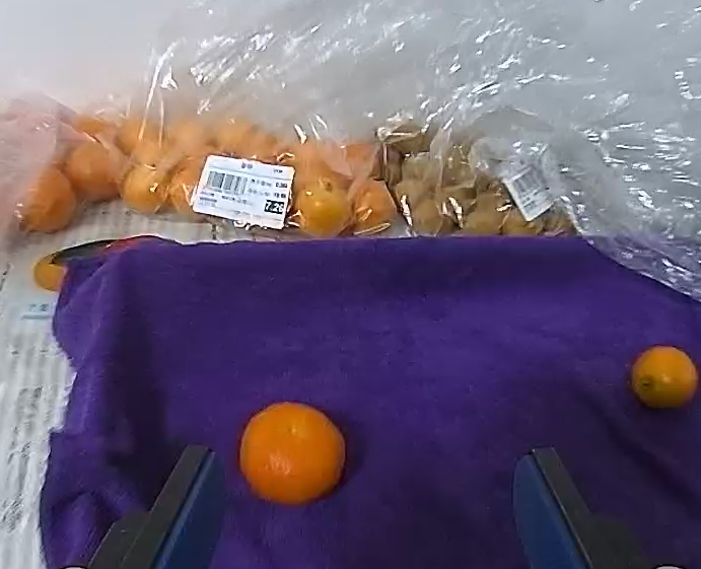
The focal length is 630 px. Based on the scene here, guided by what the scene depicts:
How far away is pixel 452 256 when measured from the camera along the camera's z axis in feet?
1.072

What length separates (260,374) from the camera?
0.939 ft

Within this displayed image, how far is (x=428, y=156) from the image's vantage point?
15.27 inches

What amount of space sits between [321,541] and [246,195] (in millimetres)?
210

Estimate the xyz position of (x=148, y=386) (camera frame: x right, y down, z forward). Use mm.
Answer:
(-89, 45, 262)

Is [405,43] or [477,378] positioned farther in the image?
[405,43]

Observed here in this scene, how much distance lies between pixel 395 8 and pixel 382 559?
1.065ft

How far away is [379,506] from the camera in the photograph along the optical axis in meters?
0.241

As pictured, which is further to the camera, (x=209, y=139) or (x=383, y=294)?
(x=209, y=139)

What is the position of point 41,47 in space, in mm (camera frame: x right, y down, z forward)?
(-216, -166, 375)

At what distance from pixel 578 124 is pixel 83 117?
12.73 inches

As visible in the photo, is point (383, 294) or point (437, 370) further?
point (383, 294)

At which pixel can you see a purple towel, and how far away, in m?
(432, 410), 0.281 m

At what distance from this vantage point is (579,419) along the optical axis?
0.282m

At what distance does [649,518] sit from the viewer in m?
0.242

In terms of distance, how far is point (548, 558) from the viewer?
87mm

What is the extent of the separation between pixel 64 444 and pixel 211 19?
28.2 cm

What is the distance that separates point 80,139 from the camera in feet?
1.227
